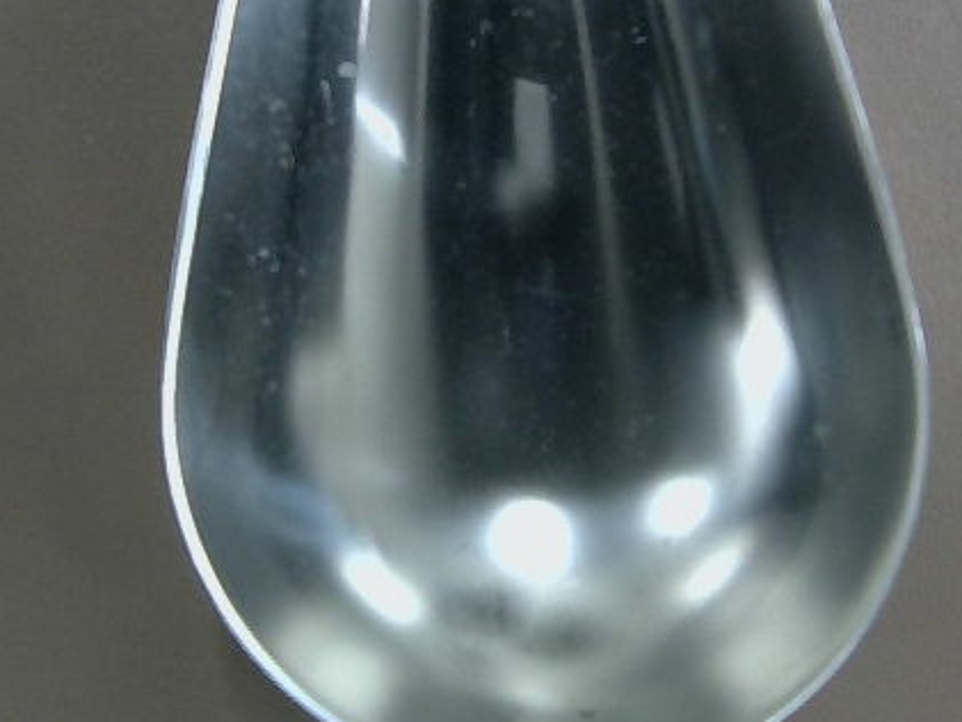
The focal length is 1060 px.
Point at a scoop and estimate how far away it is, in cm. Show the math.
Pixel: (544, 398)
Opposite edges: (172, 298), (910, 298)
Span in the image = 910 − 172 = 738 px
Physical span ≈ 11.2 cm
Depth = focal length × physical span / span in the image = 1060 × 11.2 / 738 = 16.1 cm
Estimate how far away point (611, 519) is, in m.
0.16
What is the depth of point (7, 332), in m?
0.18
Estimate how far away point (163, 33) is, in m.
0.18
